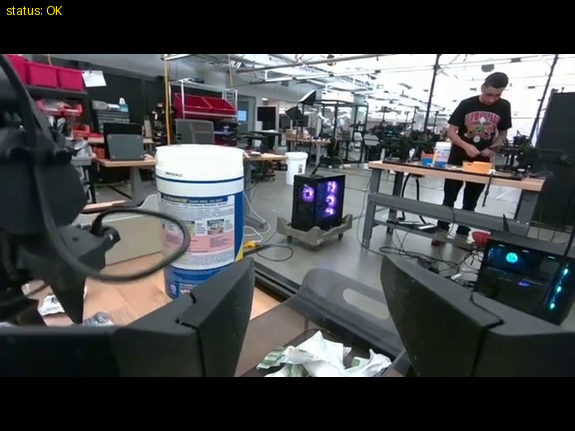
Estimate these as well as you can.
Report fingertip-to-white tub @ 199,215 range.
The white tub @ 199,215 lies roughly 27.1 centimetres from the fingertips.
